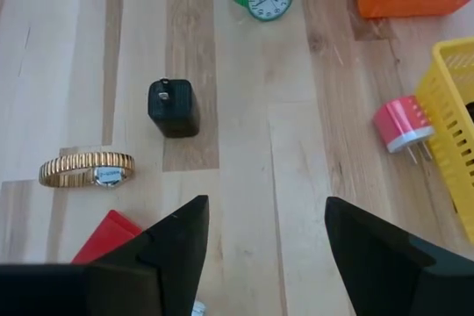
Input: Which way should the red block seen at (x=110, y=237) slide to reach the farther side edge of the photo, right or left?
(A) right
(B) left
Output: (A)
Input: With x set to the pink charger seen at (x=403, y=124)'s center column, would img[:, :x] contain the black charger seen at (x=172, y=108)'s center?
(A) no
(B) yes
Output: (B)
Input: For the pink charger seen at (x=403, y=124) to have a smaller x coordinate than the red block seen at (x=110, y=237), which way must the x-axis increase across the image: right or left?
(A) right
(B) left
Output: (B)
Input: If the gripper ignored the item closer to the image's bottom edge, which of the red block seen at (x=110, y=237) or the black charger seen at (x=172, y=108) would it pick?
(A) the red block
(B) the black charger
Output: (B)
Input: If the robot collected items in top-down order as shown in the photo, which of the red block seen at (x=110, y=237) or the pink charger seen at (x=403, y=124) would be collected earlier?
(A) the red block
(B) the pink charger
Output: (B)
